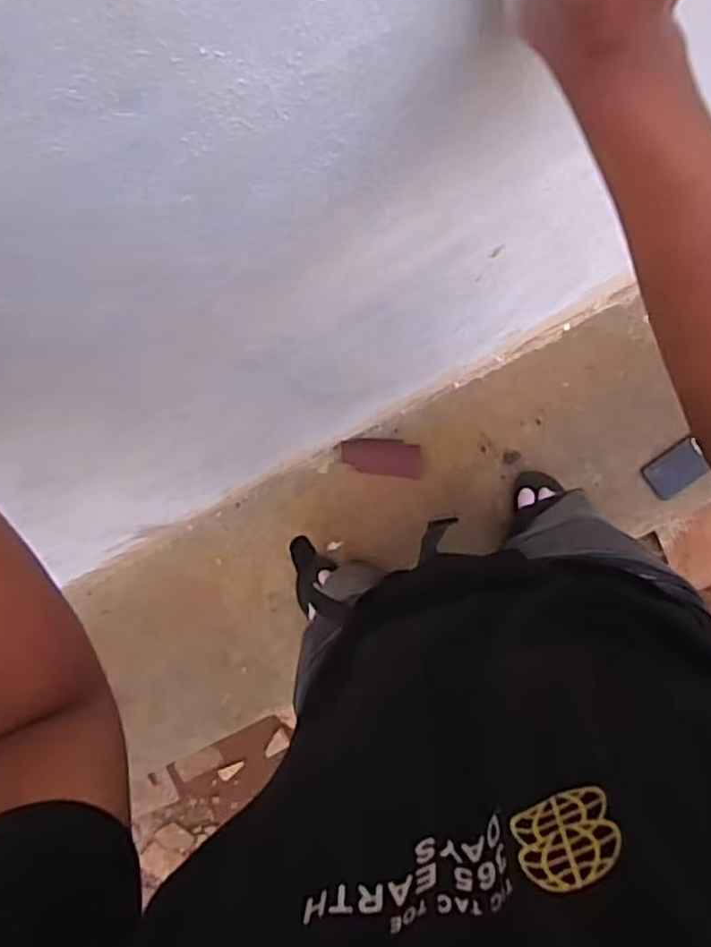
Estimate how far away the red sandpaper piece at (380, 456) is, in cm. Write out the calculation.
Edge pixels: (338, 452), (423, 461)
Physical size: about 18.0 cm
Size in pixels = sqrt((423 - 338)^2 + (461 - 452)^2) = 85 px
Focal length: about 720 px
Depth = focal length * physical size / size in pixels = 720 * 18.0 / 85 = 152.5 cm
